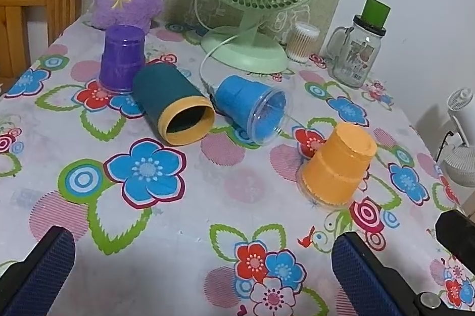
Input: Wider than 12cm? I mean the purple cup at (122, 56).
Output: No.
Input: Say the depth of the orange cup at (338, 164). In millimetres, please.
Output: The orange cup at (338, 164) sits about 296mm away.
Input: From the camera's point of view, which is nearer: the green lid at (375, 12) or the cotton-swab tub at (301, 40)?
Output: The green lid is nearer the lens.
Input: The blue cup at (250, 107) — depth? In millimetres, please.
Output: I'd say 350mm.
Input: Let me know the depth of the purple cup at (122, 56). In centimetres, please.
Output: Its depth is about 38.0cm.
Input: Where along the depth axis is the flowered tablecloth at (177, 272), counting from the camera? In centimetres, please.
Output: It's about 24.0cm away.
